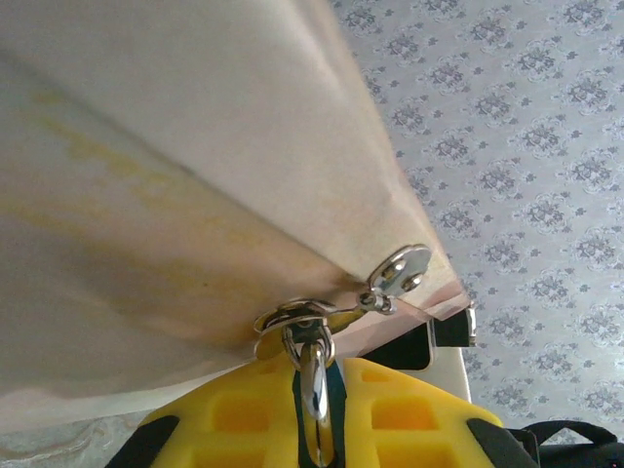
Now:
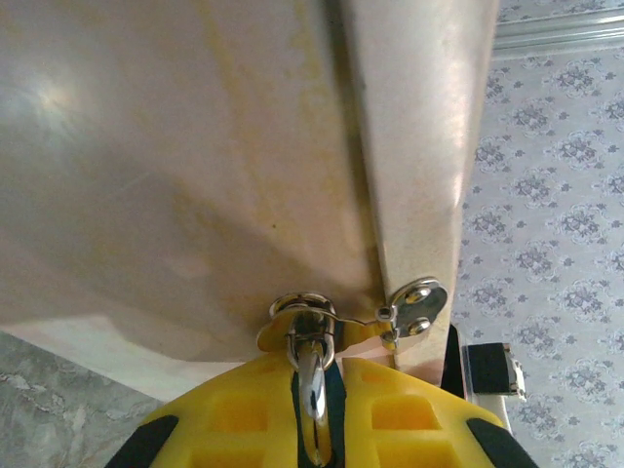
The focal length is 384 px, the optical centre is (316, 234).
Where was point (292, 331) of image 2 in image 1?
on the gripper
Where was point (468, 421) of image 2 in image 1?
on the gripper
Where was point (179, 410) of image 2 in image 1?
on the gripper
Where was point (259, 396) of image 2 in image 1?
on the gripper
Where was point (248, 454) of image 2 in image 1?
on the gripper
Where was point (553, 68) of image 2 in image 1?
out of view
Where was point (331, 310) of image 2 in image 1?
on the gripper
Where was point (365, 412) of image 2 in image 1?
on the gripper
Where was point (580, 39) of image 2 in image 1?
out of view
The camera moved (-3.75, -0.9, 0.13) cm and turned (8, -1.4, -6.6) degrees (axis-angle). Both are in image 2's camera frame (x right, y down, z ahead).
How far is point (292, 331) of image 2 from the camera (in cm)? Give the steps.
Match in image 1: it moves with the camera, so can't triangulate
Depth: about 7.1 cm
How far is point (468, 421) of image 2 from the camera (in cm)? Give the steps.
Match in image 1: it moves with the camera, so can't triangulate
Depth: about 6.1 cm
